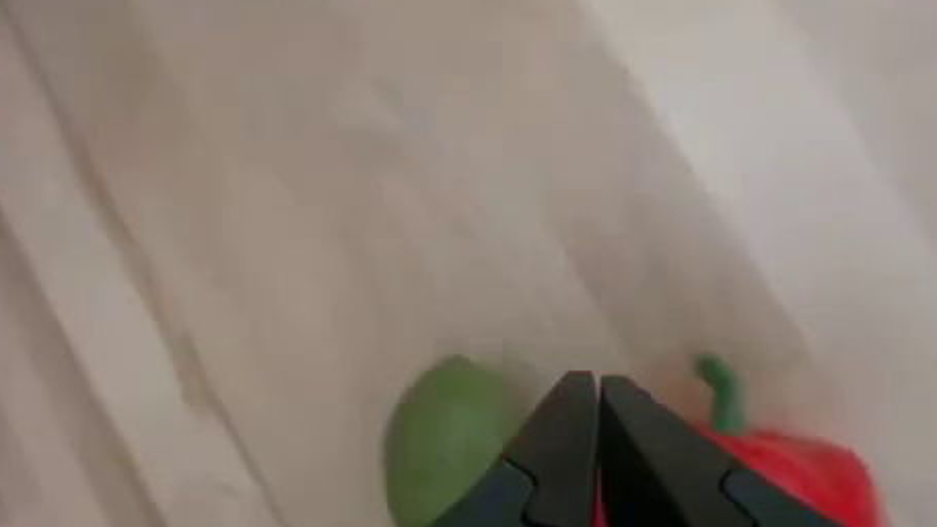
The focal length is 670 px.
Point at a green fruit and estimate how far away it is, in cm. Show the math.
Position in the image: (460, 412)
Endpoints: (386, 491), (499, 378)
Span in pixels = √((499 − 386)² + (491 − 378)²) = 160 px
Physical span ≈ 4.7 cm
Depth = focal length × physical span / span in pixels = 670 × 4.7 / 160 = 19.7 cm
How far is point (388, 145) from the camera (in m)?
0.234
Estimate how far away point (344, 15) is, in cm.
23.8
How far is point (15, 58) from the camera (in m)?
0.271
